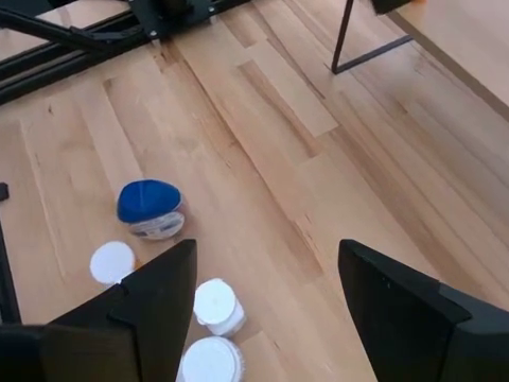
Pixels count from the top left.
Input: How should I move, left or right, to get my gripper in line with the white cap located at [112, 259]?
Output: Left
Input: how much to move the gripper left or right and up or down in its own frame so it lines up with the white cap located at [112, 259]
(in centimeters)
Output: Left 14.1 centimeters, down 13.1 centimeters
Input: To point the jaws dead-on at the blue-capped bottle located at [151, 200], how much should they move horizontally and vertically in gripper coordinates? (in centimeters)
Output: Left 10.2 centimeters, down 7.4 centimeters
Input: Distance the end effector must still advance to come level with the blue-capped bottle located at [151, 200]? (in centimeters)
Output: ~23.3 centimeters
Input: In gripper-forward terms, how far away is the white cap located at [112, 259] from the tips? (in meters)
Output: ~0.211 meters
